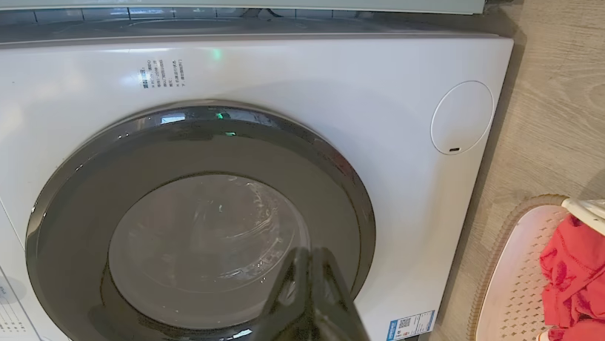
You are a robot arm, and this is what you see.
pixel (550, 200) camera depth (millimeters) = 351
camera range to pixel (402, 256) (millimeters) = 652
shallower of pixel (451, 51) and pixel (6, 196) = pixel (6, 196)
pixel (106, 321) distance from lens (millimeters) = 519
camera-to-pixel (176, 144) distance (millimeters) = 424
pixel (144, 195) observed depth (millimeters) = 458
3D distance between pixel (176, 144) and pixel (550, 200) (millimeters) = 400
